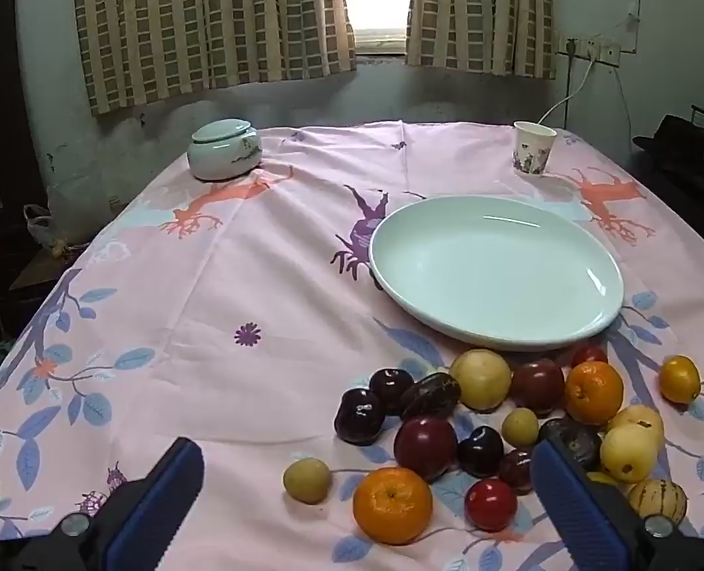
**So how far away from us is the spot at [450, 91] in this picture?**
1196 millimeters.

**Tell me how far into the scene the spot at [512, 431] sits, measured from the camera.**
236 millimeters.

**Is the spot at [72, 179] more than 450 millimeters from where the picture was taken? Write 1 for yes and 0 for no.**
1

**How far does the spot at [450, 91] sit from the spot at [587, 133]?**
523 millimeters.

**From this vantage point, how far off is the spot at [332, 535]?**
198 millimeters.

**please estimate depth for the spot at [587, 133]**
1211 millimeters.

**What depth does the camera see the spot at [700, 300] at?**
332 millimeters.

